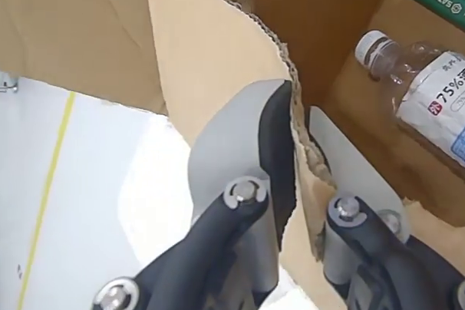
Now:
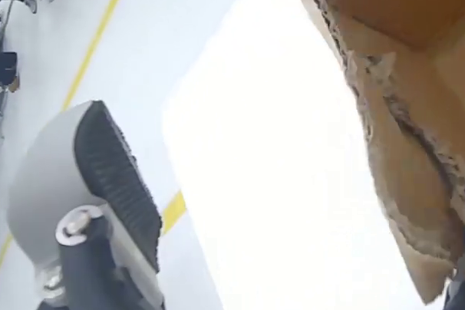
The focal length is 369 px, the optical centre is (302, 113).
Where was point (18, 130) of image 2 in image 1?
[4, 225]
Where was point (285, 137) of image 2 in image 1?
hidden
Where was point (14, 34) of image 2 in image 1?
out of view
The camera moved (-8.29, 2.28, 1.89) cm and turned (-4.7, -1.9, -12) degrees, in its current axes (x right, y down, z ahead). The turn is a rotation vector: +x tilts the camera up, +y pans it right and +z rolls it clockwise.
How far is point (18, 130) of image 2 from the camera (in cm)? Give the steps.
In image 1: (4, 225)
Lens distortion: too large to triangulate
Depth ≈ 349.6 cm
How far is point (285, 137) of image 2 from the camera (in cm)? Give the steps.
In image 1: hidden, so can't triangulate
Depth ≈ 46.2 cm
